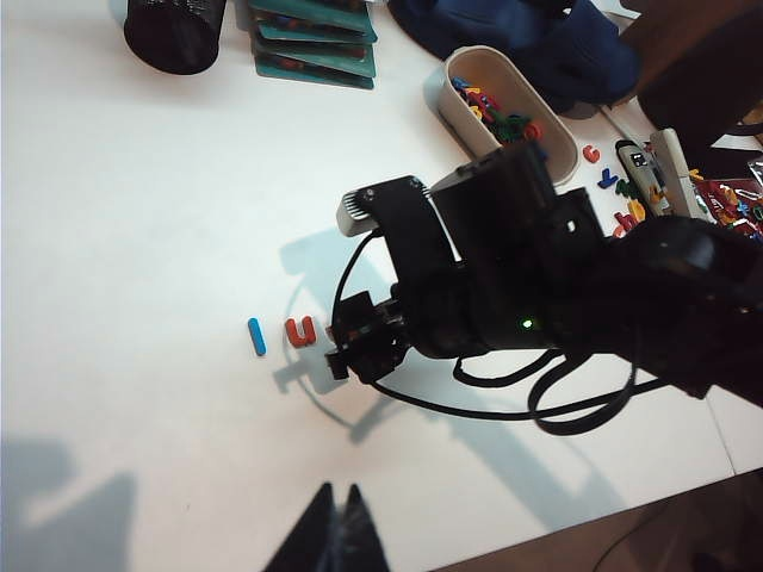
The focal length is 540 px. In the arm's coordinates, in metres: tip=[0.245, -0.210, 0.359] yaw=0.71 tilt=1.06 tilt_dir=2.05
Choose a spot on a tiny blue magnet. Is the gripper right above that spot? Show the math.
Tiny blue magnet: pixel (255, 333)
Going straight down, the gripper lands at: (186, 564)
Gap right in the image ≈ 0.020 m
Gap up in the image ≈ 0.166 m
Image right, in the arm's axes = (cos(yaw), sin(yaw)) = (cos(0.71), sin(0.71)) = (0.758, 0.652)
Image up, in the arm's axes = (-sin(yaw), cos(yaw)) = (-0.652, 0.758)
Move = gap right × image right + gap up × image up = 0.020 × (0.758, 0.652) + 0.166 × (-0.652, 0.758) = (-0.093, 0.139) m
Goal = tip + move = (0.245, -0.210) + (-0.093, 0.139) = (0.152, -0.071) m
Distance to move = √((-0.093)² + 0.139²) = 0.167 m
Lined up (within 0.02 m)? 0.167 ≥ 0.02, so no
